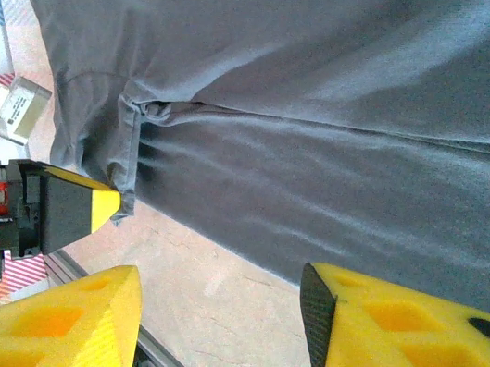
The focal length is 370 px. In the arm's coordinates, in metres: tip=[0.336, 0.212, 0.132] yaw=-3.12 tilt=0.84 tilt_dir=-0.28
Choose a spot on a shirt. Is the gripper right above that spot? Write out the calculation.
Shirt: at (312, 62)
Spot straight below the gripper: (404, 176)
Gap right in the picture ~ -0.052 m
Gap up in the picture ~ 0.053 m
Picture right, in the arm's axes = (cos(yaw), sin(yaw)) = (cos(-3.12), sin(-3.12)) = (-1.000, -0.022)
Picture up, in the arm's axes = (-sin(yaw), cos(yaw)) = (0.022, -1.000)
Move = gap right * picture right + gap up * picture up = -0.052 * (-1.000, -0.022) + 0.053 * (0.022, -1.000) = (0.053, -0.052) m
Target = tip + move = (0.336, 0.212) + (0.053, -0.052) = (0.389, 0.160) m
Length of the move = sqrt(0.053**2 + (-0.052)**2) = 0.074 m
Lined up (within 0.02 m)? 0.074 >= 0.02, so no
